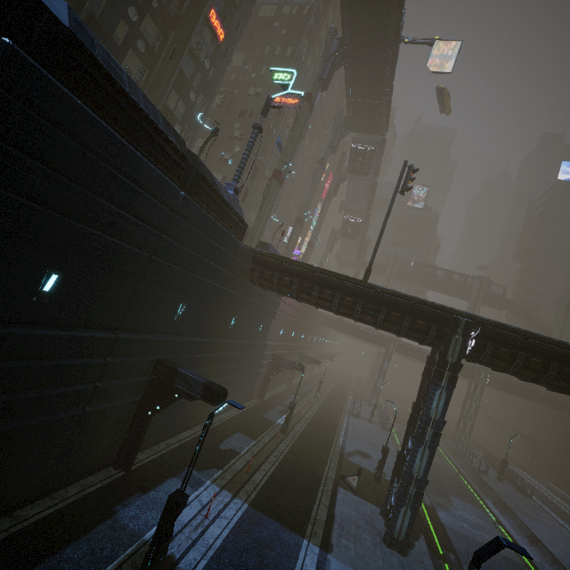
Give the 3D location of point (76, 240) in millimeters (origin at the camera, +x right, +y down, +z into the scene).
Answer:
(-5937, -1253, 8102)

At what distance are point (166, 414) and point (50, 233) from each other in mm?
11634

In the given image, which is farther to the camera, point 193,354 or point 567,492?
point 567,492

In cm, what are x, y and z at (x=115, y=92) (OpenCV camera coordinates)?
(-495, -562, 831)

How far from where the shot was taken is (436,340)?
50.0 feet

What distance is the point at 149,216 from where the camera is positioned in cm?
1016

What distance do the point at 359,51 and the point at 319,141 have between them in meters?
24.3

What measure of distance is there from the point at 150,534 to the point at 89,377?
5889 mm

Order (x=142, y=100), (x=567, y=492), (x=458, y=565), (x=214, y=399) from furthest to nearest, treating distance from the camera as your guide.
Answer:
1. (x=567, y=492)
2. (x=458, y=565)
3. (x=214, y=399)
4. (x=142, y=100)

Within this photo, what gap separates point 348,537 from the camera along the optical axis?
13.6 m

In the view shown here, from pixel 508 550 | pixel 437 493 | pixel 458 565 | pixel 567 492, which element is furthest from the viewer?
pixel 567 492

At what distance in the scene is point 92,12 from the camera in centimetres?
1499

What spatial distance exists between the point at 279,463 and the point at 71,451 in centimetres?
1185

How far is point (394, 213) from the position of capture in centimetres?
7762

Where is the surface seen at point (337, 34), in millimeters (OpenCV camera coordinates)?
(5581, -26858, 30531)

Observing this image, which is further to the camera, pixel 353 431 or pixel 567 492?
pixel 567 492

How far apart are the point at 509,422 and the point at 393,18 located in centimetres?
6945

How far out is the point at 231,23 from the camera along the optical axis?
23.9 meters

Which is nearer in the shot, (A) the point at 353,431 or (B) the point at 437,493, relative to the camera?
(B) the point at 437,493

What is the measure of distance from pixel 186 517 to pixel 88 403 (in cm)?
595

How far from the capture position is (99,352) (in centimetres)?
998

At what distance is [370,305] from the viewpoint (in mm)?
16766

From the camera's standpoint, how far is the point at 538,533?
2245cm
